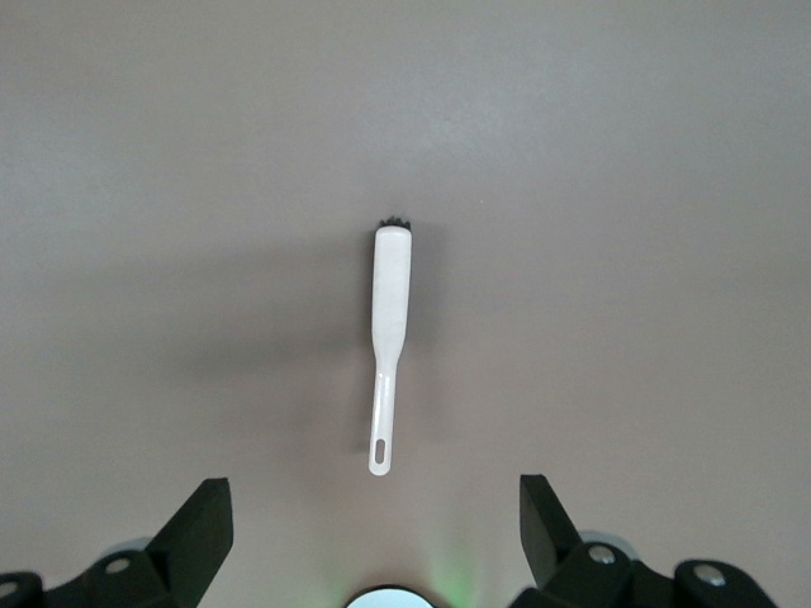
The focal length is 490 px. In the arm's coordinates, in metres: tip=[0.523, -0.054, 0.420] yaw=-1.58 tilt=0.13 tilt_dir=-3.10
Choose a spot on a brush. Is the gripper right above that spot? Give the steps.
Brush: pixel (390, 291)
Going straight down, the gripper lands at: (392, 276)
Gap right in the picture ≈ -0.002 m
Gap up in the picture ≈ -0.017 m
Picture right, in the arm's axes = (cos(yaw), sin(yaw)) = (cos(-1.58), sin(-1.58)) = (-0.009, -1.000)
Picture up, in the arm's axes = (-sin(yaw), cos(yaw)) = (1.000, -0.009)
Move = gap right × picture right + gap up × picture up = -0.002 × (-0.009, -1.000) + (-0.017) × (1.000, -0.009) = (-0.017, 0.002) m
Goal = tip + move = (0.523, -0.054) + (-0.017, 0.002) = (0.506, -0.052) m
Length of the move = √((-0.017)² + 0.002²) = 0.017 m
Lined up (within 0.02 m)? 0.017 < 0.02, so yes
